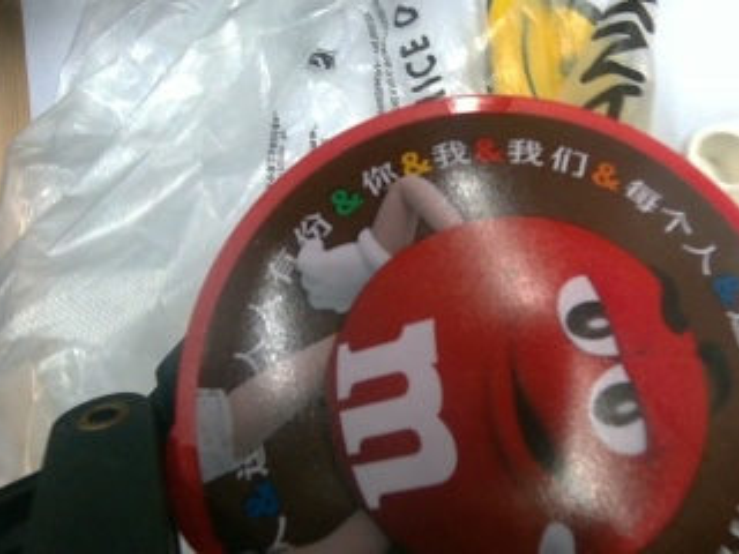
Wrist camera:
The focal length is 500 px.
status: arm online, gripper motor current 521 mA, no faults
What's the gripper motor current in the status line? The gripper motor current is 521 mA.
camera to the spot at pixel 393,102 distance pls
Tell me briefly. From the viewpoint of this photo, the spot at pixel 393,102 is 22 centimeters away.
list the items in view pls Round M&M's item, clear plastic packaging, yellow-and-black printed packaging, small off-white object, dark gripper part
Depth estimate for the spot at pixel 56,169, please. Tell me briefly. The spot at pixel 56,169 is at a depth of 19 centimeters.
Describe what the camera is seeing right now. A round red-rimmed M&M's lid or container with a red cartoon character and Chinese text sits in front of crumpled clear plastic packaging, with a dark gripper part at the lower left.
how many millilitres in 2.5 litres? 2500 mL
